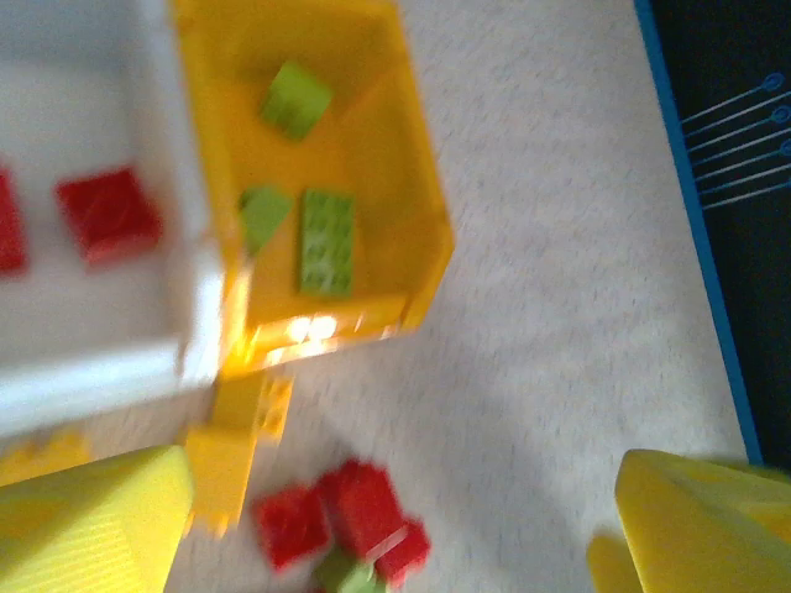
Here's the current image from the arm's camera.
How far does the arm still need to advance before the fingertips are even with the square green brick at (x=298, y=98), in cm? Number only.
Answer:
22.1
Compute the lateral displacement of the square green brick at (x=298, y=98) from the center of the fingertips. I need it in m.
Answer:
left 0.060
